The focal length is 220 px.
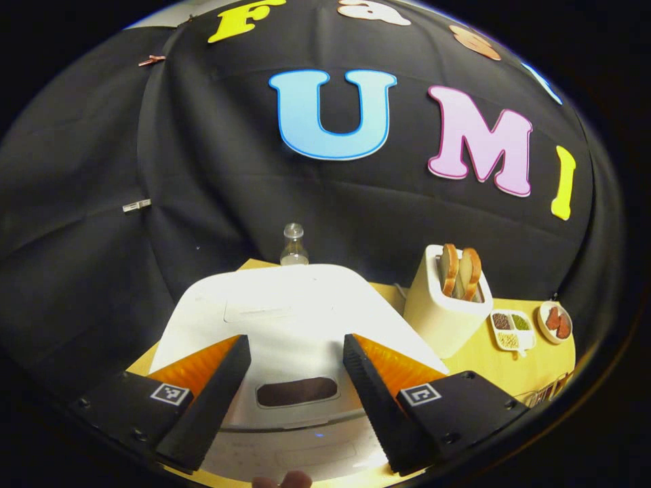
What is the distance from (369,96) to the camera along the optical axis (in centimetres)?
40.7

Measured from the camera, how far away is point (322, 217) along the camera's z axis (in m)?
0.576

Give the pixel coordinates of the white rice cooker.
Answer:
(293,318)

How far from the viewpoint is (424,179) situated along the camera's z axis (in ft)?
1.593

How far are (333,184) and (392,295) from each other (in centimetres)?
36.9

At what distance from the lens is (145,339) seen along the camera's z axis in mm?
591

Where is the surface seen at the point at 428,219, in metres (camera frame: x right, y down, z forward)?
(0.276, -0.075, 0.527)

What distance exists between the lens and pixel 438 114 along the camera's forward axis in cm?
39.5

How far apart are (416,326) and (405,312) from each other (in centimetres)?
11.6

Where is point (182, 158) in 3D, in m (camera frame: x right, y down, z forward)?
(-0.439, -0.313, 0.524)

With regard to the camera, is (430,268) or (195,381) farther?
(430,268)

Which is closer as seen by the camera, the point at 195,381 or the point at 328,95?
the point at 195,381

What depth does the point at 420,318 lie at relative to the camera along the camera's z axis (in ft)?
1.064

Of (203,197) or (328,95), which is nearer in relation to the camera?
(328,95)

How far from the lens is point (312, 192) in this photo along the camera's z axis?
546mm

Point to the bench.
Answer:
[489,356]

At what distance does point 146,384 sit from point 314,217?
0.552 m

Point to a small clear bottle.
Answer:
(294, 246)

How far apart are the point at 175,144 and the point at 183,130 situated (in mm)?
58

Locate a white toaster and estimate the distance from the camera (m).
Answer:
[447, 308], 0.274 m

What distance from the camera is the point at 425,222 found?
0.534 m
